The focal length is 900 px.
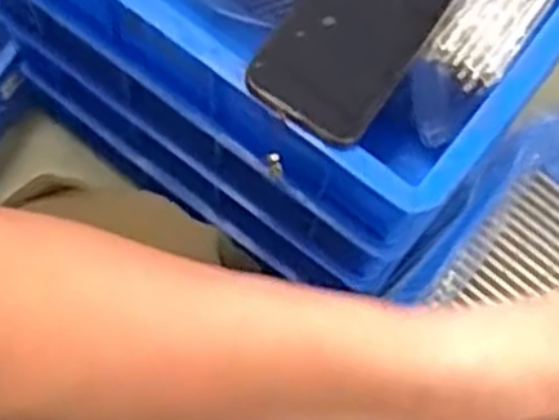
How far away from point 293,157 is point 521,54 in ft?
0.517

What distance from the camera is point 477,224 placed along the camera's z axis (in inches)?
28.55

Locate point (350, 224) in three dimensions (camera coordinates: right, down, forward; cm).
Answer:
(4.7, 0.9, 60.7)

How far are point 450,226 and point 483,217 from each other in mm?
34

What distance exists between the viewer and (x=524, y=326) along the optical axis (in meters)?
0.366

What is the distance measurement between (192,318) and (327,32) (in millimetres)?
230

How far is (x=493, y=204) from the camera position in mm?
725

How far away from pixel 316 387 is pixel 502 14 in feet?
0.967

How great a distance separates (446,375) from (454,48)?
25.1 cm

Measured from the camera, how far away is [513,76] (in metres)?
0.527

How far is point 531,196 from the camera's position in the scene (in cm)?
75.6

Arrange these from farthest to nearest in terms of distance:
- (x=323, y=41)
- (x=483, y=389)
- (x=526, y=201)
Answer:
(x=526, y=201) > (x=323, y=41) > (x=483, y=389)

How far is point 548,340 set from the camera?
35.6 centimetres

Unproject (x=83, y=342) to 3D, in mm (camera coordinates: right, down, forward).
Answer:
(-77, 51, 355)

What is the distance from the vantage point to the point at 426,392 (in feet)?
1.182

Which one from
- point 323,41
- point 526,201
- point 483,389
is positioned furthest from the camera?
point 526,201

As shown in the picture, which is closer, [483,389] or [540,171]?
[483,389]

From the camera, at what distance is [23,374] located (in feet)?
1.164

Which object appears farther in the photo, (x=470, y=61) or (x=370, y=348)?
(x=470, y=61)

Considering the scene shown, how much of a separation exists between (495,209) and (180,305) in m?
0.433

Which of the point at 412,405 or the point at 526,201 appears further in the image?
the point at 526,201

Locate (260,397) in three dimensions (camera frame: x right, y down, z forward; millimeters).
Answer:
(-8, 74, 366)

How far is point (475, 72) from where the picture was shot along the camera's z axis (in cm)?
54.2
